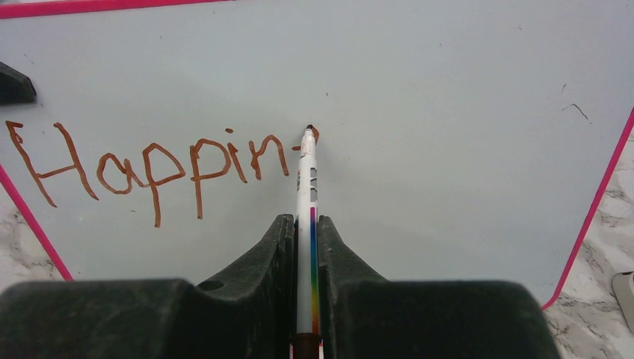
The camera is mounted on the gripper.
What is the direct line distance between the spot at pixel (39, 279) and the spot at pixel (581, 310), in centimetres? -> Approximately 59 centimetres
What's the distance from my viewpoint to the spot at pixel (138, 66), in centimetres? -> Approximately 18 centimetres
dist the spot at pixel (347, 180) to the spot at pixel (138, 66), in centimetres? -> Approximately 14 centimetres
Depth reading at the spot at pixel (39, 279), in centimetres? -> Approximately 35 centimetres
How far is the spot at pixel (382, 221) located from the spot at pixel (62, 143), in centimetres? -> Approximately 21 centimetres
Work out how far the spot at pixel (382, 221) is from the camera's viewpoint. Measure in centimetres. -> Approximately 24 centimetres
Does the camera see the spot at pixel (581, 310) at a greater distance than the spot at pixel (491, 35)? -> Yes
